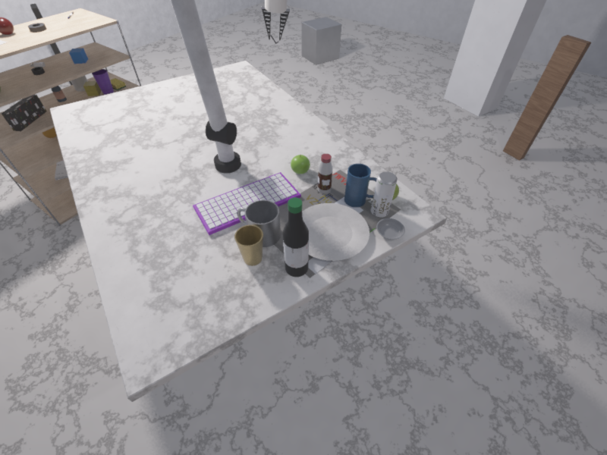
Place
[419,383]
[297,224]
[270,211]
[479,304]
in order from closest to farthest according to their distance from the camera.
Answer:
[297,224]
[270,211]
[419,383]
[479,304]

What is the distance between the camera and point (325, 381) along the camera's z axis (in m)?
1.290

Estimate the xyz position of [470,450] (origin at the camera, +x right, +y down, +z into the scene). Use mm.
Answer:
(563, 750, 1141)

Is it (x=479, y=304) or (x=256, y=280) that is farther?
(x=479, y=304)

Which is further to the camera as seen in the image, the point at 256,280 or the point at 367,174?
the point at 367,174

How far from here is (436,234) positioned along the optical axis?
1.785 meters

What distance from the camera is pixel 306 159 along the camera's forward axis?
109.9 centimetres

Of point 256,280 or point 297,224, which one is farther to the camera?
point 256,280

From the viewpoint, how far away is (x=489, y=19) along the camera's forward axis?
7.327ft

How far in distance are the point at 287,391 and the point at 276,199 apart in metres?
0.738

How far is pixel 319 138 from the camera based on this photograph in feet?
4.180

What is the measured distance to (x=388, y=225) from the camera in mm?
967

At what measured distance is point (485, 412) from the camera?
1.219 meters

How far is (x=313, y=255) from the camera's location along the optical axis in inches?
34.82

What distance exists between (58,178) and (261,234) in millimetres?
1581

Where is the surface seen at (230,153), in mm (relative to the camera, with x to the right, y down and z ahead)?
(-238, -241, 1103)

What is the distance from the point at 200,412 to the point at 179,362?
0.642 meters

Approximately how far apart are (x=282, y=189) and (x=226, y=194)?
0.567 feet

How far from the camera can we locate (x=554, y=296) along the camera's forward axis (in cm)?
153.5

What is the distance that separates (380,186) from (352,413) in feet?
2.738

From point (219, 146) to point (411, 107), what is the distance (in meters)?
2.077

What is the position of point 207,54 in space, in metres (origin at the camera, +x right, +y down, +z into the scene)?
(-0.243, -0.438, 0.859)

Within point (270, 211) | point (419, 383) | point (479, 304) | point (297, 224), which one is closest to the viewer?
point (297, 224)
